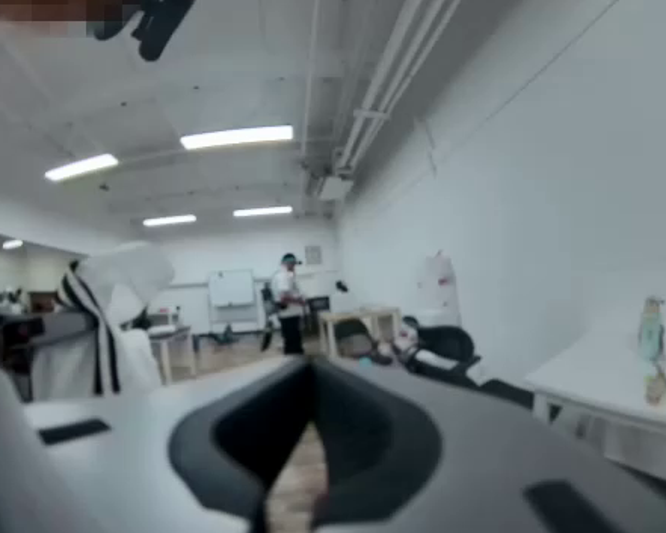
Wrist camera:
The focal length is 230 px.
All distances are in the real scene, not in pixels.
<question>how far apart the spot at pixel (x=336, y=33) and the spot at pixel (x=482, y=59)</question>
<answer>Straight line: 5.2 feet.</answer>
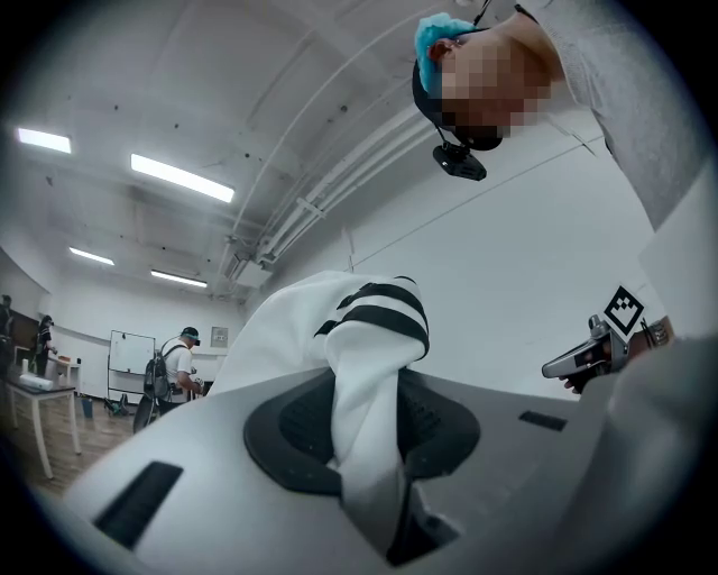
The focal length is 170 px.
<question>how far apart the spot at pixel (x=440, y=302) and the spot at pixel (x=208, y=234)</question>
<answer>Straight line: 12.1 feet.</answer>
